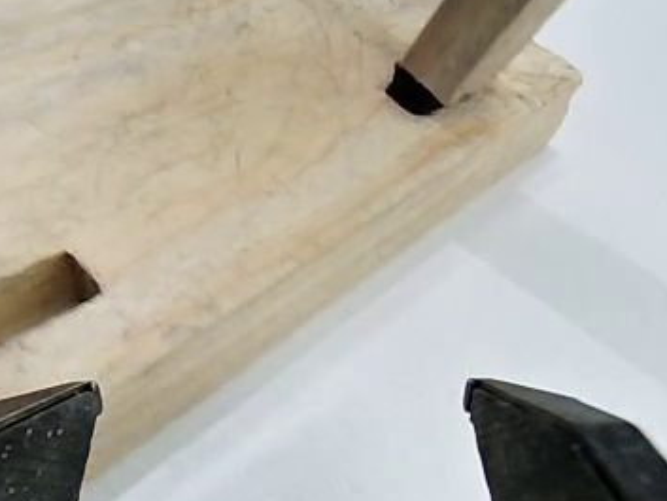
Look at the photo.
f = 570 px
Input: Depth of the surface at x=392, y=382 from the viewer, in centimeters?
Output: About 14.6 centimeters.
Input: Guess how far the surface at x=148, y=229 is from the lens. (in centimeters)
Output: Looks like 13.4 centimeters.
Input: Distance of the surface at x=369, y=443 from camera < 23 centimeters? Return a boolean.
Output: true
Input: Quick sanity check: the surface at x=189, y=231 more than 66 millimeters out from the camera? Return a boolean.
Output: true
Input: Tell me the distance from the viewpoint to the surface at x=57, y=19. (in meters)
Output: 0.186 meters or so.
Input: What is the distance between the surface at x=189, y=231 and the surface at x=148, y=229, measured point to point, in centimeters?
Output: About 1.0 centimeters, straight-line.
